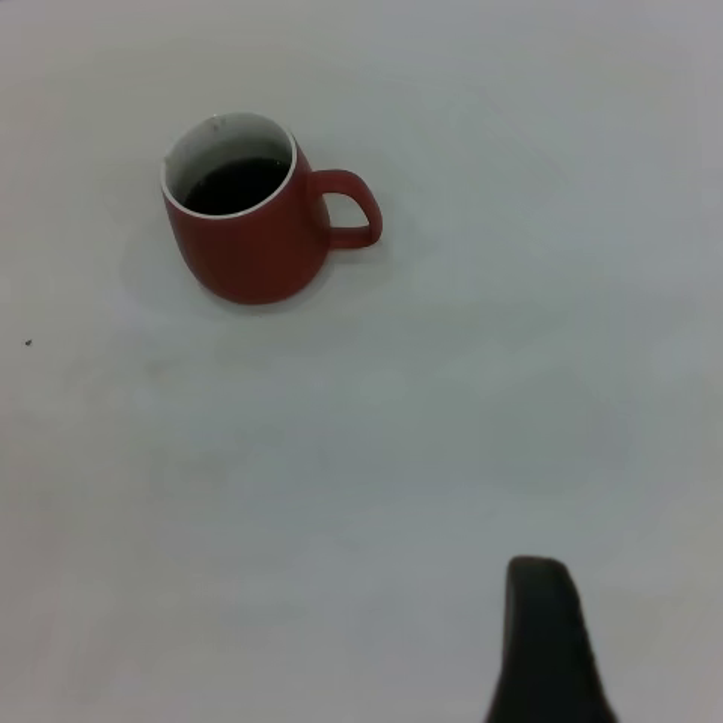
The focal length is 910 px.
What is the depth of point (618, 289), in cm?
55.9
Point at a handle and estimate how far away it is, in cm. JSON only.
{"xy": [324, 181], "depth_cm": 54.3}
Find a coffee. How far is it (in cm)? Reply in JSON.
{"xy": [240, 184], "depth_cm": 57.1}
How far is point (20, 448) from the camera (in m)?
0.551
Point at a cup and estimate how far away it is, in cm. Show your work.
Pixel: (256, 255)
Endpoints: (208, 119), (311, 279)
Span in pixels = √((311 − 208)² + (279 − 119)²) = 190 px
Physical span ≈ 11.2 cm
Depth = focal length × physical span / span in pixels = 910 × 11.2 / 190 = 53.6 cm
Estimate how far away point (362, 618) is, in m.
0.481
